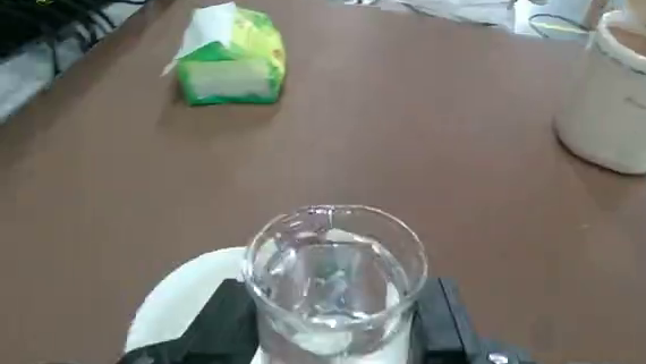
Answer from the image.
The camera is 0.301 meters above the table.
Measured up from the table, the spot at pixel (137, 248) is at 0.000 meters.
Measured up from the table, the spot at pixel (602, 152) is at 0.023 meters.
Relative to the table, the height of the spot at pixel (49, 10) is 0.031 meters.
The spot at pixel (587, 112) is 0.058 meters above the table.
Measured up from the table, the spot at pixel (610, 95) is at 0.088 meters.
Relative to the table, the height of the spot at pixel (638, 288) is 0.000 meters.
